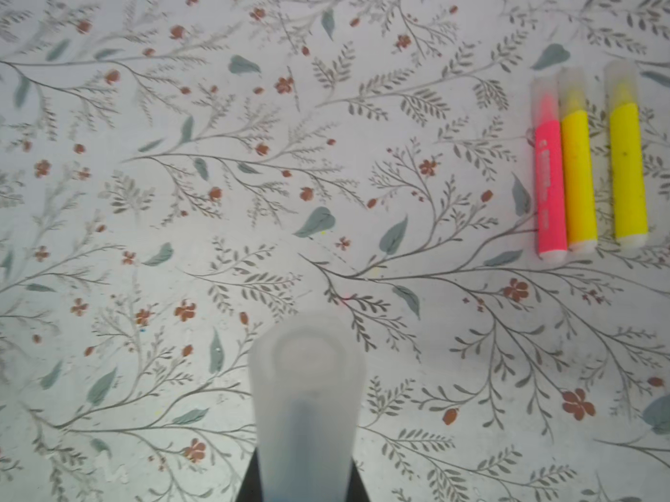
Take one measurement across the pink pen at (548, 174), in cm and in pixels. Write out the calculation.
True size ≈ 14.1 cm
Endpoints: (544, 77), (553, 263)
Size in pixels = sqrt((553 - 544)^2 + (263 - 77)^2) = 186 px
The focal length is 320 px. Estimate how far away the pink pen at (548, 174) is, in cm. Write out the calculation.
Distance from the camera = focal length * true size / size in pixels = 320 * 14.1 / 186 = 24.3 cm
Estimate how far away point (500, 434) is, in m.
0.209
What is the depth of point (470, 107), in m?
0.259
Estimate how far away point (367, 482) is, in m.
0.214
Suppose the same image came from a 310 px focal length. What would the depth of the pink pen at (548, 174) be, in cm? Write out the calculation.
Distance from the camera = focal length * true size / size in pixels = 310 * 14.1 / 186 = 23.5 cm
